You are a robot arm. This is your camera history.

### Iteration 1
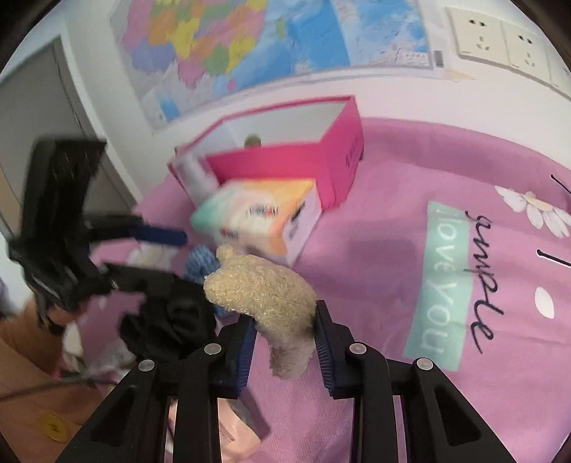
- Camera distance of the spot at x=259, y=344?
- 0.170 m.
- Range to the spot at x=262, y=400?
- 0.133 m.
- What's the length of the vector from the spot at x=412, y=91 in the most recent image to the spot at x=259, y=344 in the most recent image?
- 0.394 m.

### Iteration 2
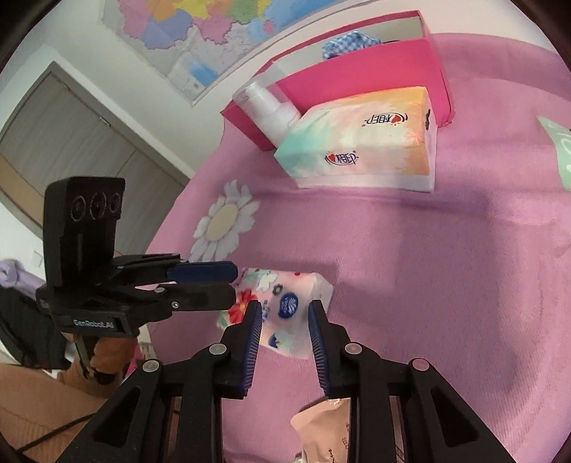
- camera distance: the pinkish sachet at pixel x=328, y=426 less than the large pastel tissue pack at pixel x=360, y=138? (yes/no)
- Yes.
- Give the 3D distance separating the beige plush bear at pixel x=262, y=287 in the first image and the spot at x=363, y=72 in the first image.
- 0.364 m.

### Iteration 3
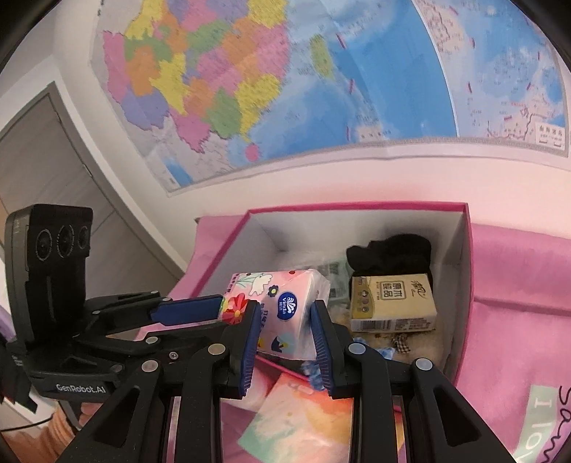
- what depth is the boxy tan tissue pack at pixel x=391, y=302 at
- 0.162 m.

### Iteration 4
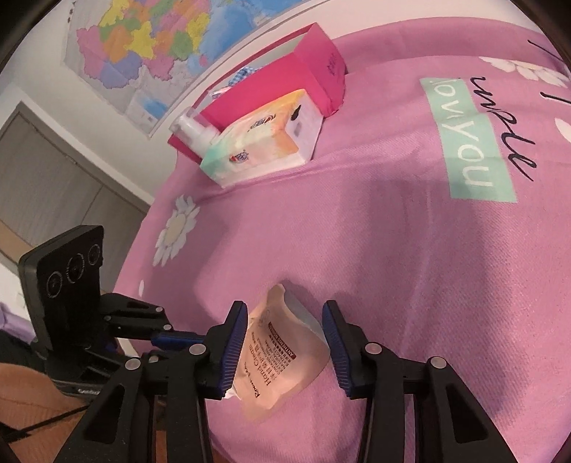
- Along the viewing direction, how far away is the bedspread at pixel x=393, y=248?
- 0.119 m.
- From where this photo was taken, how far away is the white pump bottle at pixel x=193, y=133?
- 0.259 m.
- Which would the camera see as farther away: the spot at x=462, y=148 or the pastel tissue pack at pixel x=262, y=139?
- The pastel tissue pack at pixel x=262, y=139.
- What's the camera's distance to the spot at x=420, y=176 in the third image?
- 0.201 m.
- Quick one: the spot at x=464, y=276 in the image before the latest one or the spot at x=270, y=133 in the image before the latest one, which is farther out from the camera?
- The spot at x=270, y=133 in the image before the latest one.
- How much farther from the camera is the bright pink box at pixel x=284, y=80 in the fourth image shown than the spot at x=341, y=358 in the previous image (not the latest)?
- 0.138 m.
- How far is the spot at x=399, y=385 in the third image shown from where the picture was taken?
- 0.058 m.
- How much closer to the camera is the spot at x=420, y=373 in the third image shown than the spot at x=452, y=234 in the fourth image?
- 0.043 m.
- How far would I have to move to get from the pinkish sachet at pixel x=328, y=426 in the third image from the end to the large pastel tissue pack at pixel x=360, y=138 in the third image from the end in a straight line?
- 0.175 m.
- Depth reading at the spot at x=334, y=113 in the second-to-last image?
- 0.210 m.
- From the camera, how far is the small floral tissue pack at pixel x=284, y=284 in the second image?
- 0.139 m.
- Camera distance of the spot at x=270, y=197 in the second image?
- 0.257 m.
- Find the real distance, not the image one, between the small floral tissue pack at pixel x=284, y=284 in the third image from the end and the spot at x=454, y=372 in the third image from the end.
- 0.116 m.
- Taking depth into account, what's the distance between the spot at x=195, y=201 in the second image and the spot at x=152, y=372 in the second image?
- 0.397 m.
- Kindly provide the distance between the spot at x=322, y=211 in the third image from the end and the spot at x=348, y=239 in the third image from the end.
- 0.042 m.
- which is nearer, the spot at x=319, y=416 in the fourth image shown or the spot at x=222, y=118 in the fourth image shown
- The spot at x=319, y=416 in the fourth image shown.
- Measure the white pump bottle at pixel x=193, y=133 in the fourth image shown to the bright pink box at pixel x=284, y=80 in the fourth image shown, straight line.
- 0.135 m.
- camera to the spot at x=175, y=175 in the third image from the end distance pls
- 1.351 m.
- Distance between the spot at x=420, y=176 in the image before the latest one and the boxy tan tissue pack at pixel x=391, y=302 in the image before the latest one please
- 0.135 m.
